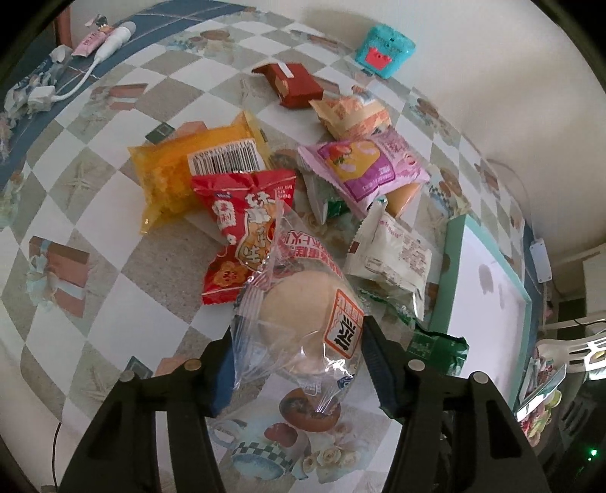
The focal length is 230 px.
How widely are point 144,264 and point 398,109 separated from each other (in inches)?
14.68

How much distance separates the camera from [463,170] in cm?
30.1

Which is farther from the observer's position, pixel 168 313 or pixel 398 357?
pixel 168 313

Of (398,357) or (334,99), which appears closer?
(398,357)

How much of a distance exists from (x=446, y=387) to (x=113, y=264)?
0.205m

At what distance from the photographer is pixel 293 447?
13.9 centimetres

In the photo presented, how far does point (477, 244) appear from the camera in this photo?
0.818 feet

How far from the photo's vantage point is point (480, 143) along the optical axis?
0.343 meters

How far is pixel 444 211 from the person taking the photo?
0.826ft

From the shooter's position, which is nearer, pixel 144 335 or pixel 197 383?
pixel 197 383

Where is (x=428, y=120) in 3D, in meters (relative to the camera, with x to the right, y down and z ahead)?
(0.217, -0.241, 0.304)

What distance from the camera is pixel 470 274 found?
243 millimetres

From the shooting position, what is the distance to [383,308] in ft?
0.623

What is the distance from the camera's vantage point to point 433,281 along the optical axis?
219mm

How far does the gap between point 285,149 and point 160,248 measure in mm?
135

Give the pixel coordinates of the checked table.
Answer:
(95, 235)

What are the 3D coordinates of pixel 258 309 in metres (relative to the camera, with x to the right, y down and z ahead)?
(-0.019, 0.022, 0.101)

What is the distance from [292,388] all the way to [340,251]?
114 mm

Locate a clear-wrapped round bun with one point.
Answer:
(303, 322)
